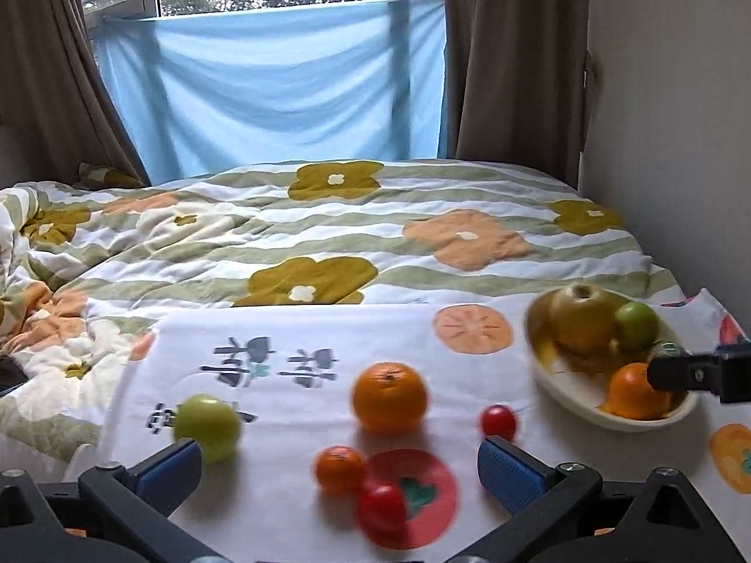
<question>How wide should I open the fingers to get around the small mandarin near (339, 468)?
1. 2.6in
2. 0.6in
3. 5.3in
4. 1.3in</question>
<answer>4.</answer>
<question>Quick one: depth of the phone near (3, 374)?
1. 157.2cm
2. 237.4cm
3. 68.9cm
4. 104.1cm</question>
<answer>3.</answer>
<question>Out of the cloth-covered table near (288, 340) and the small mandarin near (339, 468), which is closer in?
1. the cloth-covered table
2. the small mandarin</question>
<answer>2.</answer>
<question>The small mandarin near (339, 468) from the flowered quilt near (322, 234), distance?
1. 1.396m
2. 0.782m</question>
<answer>2.</answer>
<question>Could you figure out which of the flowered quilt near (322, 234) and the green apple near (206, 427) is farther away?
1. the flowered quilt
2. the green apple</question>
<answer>1.</answer>
